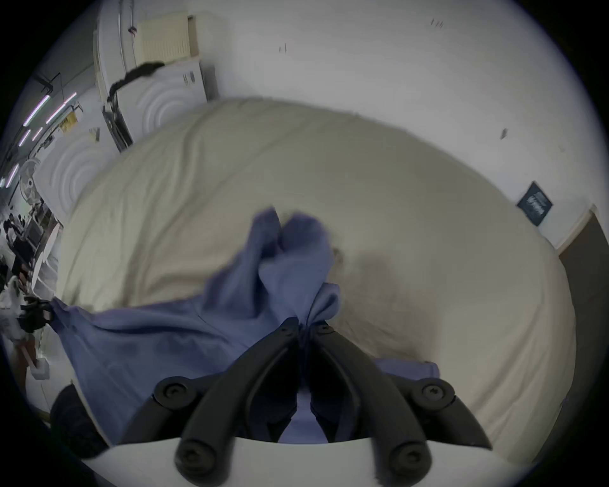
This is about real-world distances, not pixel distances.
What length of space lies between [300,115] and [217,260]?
512 mm

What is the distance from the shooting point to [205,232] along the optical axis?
0.20m

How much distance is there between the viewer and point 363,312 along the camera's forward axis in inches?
6.29

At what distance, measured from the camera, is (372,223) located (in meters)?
0.22

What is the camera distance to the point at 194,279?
17.3 cm

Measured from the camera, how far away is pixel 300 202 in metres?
0.24

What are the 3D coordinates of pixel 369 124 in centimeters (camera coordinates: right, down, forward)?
(20.2, -37.3, 46.1)

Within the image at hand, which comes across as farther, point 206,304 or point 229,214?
point 229,214

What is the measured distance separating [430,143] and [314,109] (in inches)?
16.96

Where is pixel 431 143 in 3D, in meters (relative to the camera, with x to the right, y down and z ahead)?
(0.441, -0.348, 0.461)

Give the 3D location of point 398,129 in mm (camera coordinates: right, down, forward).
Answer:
(319, -390, 479)

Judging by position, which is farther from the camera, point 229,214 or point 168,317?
point 229,214

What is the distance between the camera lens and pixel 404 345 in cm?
14.0

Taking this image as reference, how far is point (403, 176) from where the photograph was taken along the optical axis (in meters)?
0.29

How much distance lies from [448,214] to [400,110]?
52.6cm

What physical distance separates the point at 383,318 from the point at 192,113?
101.9 cm

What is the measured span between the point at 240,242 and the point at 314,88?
81.5cm

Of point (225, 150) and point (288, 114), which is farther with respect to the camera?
point (288, 114)

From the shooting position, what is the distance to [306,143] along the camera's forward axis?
33.9cm

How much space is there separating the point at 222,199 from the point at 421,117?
0.71 m

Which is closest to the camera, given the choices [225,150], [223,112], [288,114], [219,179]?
[219,179]

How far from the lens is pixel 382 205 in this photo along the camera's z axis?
0.24 m

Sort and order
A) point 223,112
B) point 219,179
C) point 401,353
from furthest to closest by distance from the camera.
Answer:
point 223,112 > point 219,179 > point 401,353
